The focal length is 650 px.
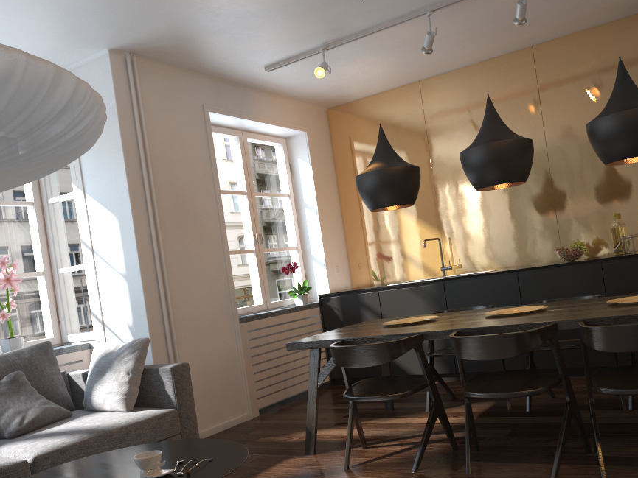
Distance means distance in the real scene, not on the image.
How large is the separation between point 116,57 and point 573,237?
155 inches

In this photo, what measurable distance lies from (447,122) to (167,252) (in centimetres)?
302

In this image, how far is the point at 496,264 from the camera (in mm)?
6008

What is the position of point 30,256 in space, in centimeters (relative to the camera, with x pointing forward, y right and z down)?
(4988, -2206, 137)

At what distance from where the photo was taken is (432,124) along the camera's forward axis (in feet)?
20.7

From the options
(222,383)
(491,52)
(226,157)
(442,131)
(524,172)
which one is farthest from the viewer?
(226,157)

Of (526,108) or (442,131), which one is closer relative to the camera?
(526,108)

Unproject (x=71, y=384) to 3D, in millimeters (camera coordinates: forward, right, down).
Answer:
(4263, -1641, 962)

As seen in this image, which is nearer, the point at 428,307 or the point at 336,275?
the point at 428,307

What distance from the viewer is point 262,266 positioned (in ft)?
19.6

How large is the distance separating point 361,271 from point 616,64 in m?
2.97

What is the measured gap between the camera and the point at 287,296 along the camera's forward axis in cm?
5270

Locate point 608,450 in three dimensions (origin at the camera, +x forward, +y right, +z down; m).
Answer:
(3.14, 1.42, 1.04)

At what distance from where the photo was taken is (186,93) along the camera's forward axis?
513 centimetres

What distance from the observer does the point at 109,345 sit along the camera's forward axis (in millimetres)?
4001

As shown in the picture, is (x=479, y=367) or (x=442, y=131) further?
(x=442, y=131)

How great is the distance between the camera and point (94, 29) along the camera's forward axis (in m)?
4.20

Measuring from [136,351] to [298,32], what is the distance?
250cm

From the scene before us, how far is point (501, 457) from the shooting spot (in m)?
3.25

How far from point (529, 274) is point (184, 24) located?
124 inches

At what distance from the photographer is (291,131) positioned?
21.0 ft

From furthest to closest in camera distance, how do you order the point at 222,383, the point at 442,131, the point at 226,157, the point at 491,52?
the point at 226,157 > the point at 442,131 > the point at 491,52 > the point at 222,383

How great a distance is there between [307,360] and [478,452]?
8.86 feet
